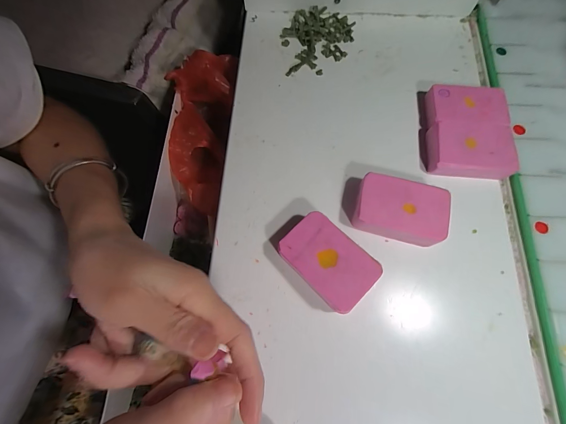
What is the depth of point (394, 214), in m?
0.218
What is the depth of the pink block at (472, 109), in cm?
25.9
